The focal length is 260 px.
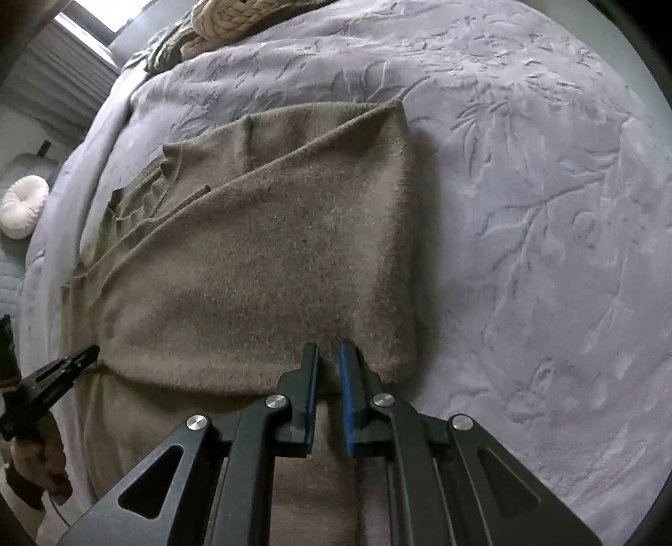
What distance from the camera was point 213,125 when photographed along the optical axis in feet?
0.613

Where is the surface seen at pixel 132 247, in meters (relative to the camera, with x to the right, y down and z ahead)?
(-0.189, -0.038, 0.193)

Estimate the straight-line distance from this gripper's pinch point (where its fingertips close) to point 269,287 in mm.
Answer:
49

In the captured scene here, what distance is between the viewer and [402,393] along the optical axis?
0.107 metres

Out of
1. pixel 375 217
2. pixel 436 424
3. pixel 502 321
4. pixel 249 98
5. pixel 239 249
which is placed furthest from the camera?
pixel 249 98

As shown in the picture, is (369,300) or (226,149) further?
(226,149)

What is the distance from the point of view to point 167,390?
14.2cm

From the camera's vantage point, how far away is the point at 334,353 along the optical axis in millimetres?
111

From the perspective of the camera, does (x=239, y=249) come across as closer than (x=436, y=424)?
No

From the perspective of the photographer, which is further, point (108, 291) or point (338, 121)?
point (108, 291)

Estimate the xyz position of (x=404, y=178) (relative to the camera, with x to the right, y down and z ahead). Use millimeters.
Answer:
(37, -54, 117)

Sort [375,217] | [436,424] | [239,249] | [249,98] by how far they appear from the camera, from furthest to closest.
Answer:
[249,98] → [239,249] → [375,217] → [436,424]

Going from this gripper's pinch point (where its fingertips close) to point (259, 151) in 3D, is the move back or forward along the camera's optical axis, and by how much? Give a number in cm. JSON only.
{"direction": "forward", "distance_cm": 2.9}

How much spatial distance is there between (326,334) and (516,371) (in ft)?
0.295

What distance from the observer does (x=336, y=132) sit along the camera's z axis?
0.136 m

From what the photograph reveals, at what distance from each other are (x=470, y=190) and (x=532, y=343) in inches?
3.15

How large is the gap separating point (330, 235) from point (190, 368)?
112 millimetres

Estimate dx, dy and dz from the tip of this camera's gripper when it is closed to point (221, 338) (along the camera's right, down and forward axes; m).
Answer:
(-0.062, -0.008, 0.005)

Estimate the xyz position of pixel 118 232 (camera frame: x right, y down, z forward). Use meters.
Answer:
(-0.240, -0.063, 0.217)

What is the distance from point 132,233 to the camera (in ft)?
0.637

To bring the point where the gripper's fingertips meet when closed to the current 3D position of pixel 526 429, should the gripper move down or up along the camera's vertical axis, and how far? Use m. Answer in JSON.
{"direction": "down", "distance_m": 0.028}

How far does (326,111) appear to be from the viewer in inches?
5.72

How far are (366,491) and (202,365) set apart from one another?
114mm

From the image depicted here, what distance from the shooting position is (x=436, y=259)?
0.369ft

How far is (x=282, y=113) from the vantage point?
15.7 cm

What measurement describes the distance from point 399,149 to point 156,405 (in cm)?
23.4

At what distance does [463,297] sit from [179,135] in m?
0.286
